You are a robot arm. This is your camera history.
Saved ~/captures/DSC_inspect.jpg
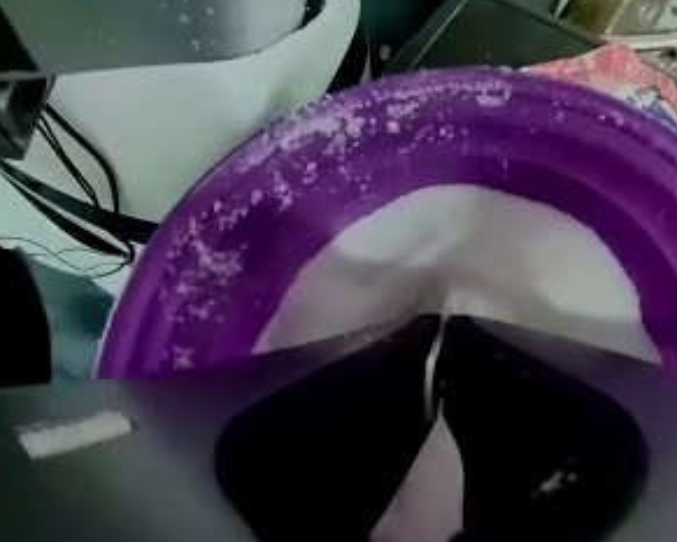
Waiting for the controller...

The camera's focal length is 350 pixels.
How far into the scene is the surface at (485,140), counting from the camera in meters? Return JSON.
{"result_m": 0.093}
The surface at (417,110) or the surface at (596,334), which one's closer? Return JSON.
{"result": "surface at (417,110)"}
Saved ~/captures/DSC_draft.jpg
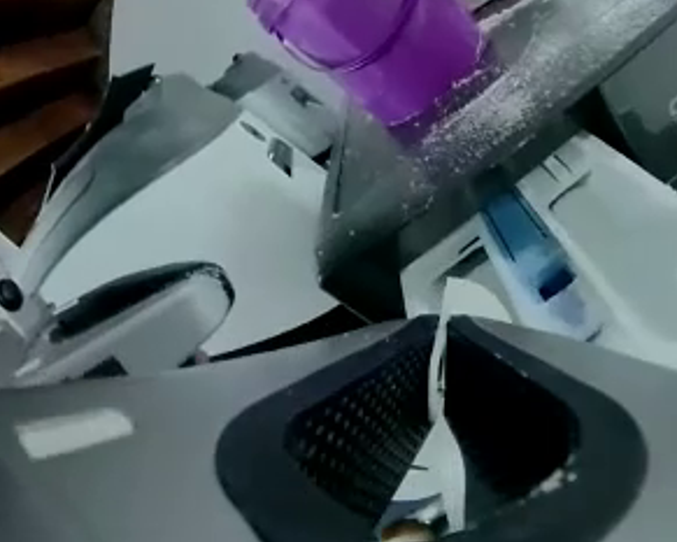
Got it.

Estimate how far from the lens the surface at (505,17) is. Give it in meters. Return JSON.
{"result_m": 0.241}
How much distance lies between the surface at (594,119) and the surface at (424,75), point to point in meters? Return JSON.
{"result_m": 0.140}
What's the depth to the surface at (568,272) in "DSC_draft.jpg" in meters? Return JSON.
{"result_m": 0.162}
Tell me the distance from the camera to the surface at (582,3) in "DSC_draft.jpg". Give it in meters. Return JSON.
{"result_m": 0.154}
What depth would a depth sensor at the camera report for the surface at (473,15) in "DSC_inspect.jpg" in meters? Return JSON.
{"result_m": 0.259}
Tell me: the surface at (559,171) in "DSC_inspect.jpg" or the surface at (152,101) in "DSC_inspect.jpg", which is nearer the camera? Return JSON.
{"result": "surface at (559,171) in \"DSC_inspect.jpg\""}
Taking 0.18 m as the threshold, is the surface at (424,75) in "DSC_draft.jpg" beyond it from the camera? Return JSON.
{"result": true}
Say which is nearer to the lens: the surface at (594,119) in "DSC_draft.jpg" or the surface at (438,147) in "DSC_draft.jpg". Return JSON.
{"result": "surface at (594,119) in \"DSC_draft.jpg\""}
